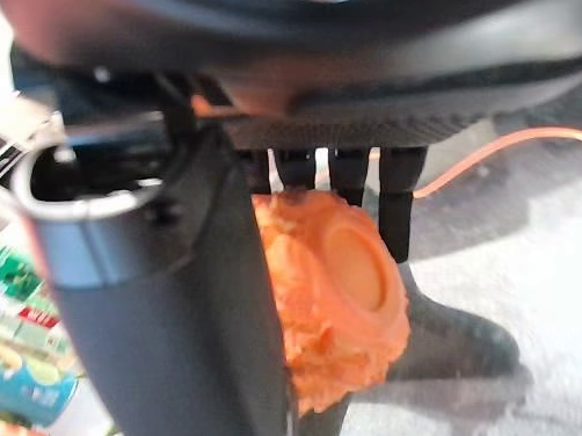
Question: I want to know how far the spot at (233, 298) is from the spot at (344, 351). In millimeters, please. No need to be exact.
Answer: 56

Question: Is the spot at (340, 290) nearer the camera than the spot at (77, 391) is? Reply YES or NO.
Answer: YES.

Question: How far is the spot at (344, 351) from where the picture was taken, in millimeters? No need to be exact.
Answer: 106

Question: In this photo, does the spot at (233, 298) lie less than 30 mm from the point the shot was taken from? Reply YES or NO.
Answer: NO.

